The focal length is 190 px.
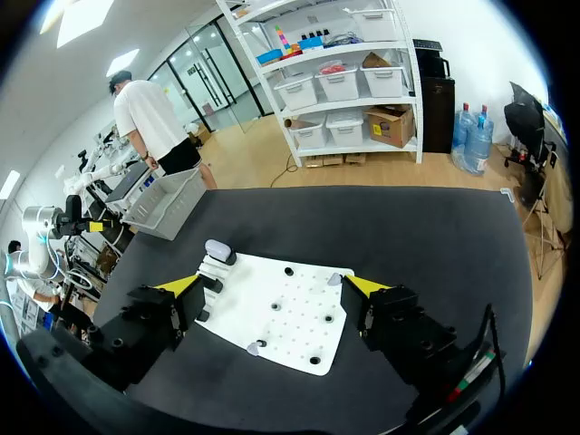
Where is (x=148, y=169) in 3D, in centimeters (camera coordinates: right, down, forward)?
(-112.7, -35.9, 135.0)

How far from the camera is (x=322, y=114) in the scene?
1550 millimetres

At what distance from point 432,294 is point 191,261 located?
470 millimetres

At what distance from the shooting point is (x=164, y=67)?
8.857ft

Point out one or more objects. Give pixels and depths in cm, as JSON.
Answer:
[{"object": "board", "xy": [291, 313], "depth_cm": 24.6}, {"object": "box", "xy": [172, 213], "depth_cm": 48.1}]

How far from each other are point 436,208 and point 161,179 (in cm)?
87.6

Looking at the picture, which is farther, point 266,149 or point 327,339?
point 266,149

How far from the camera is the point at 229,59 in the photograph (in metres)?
2.579

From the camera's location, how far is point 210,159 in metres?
2.867

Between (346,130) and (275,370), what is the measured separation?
1529mm

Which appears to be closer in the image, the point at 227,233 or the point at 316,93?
the point at 227,233

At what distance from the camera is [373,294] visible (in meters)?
0.073

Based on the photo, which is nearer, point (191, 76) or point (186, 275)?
point (186, 275)

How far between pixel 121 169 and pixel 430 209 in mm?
2009

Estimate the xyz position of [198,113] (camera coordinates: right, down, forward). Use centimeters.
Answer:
(-175.7, -215.1, 356.6)

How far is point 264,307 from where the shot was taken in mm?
266

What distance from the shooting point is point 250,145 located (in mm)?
2604

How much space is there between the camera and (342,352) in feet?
0.612
